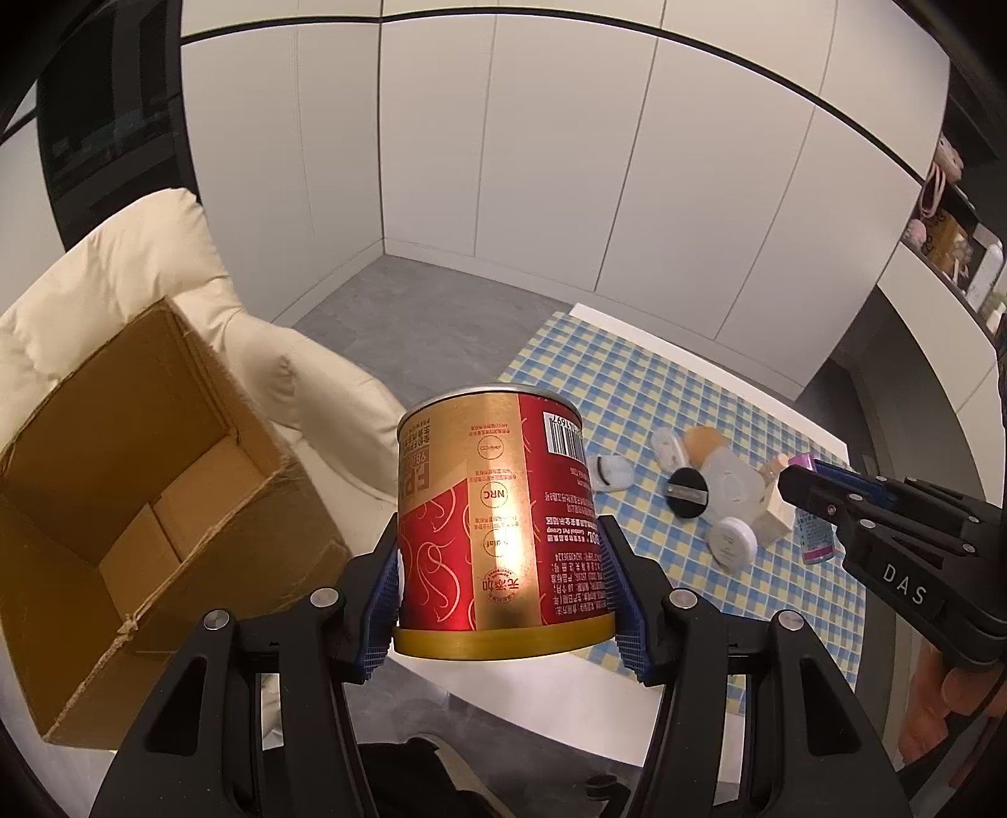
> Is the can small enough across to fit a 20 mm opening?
No.
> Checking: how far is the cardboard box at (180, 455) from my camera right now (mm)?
350 mm, roughly.
